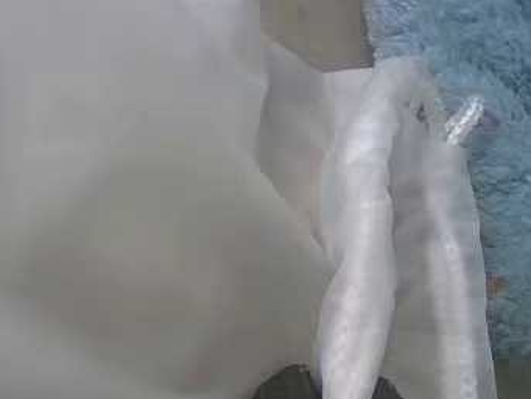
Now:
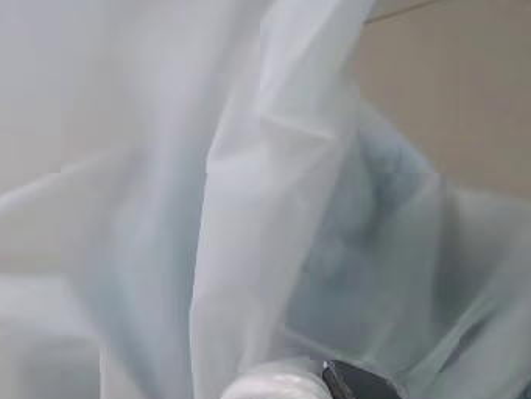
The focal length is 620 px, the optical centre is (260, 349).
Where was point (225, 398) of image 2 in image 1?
moved
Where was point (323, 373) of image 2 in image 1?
moved
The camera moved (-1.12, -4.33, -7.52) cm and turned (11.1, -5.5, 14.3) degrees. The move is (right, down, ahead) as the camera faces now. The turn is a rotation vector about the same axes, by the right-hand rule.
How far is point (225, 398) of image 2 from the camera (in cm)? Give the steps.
In image 1: it moved, so can't triangulate
Depth ≈ 8.0 cm
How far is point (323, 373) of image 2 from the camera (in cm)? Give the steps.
In image 1: it moved, so can't triangulate
Depth ≈ 8.1 cm
